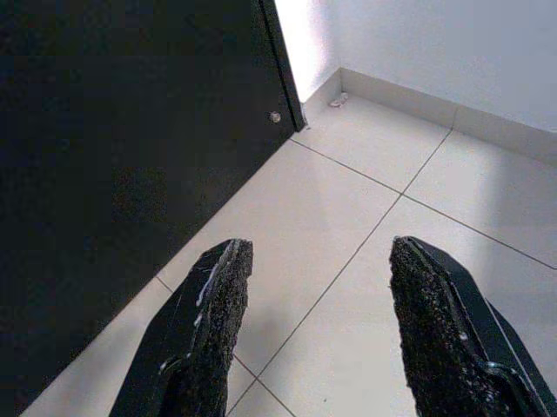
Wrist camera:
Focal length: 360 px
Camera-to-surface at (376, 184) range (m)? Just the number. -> 0.970
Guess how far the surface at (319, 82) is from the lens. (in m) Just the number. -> 1.109
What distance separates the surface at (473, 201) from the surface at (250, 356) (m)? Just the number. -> 0.663
